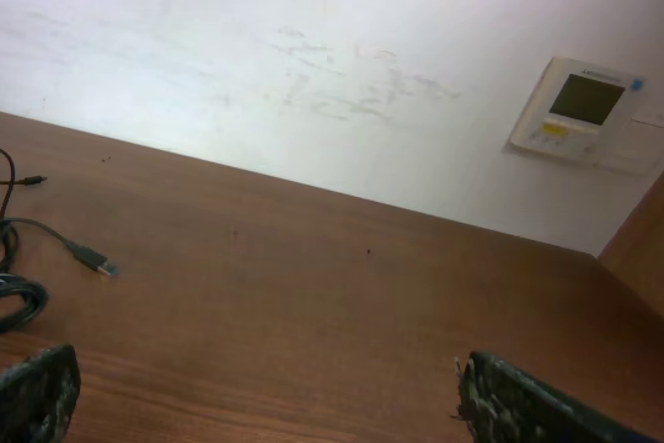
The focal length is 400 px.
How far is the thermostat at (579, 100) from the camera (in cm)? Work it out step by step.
True size ≈ 12.5 cm
Edge pixels: (565, 156), (589, 64)
Size in the image = √((589 − 565)² + (156 − 64)²) = 95 px
Distance from the camera = focal length × true size / size in the image = 400 × 12.5 / 95 = 52.6 cm
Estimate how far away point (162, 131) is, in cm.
60.4
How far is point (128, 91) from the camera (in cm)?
57.8
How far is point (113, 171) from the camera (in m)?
0.521
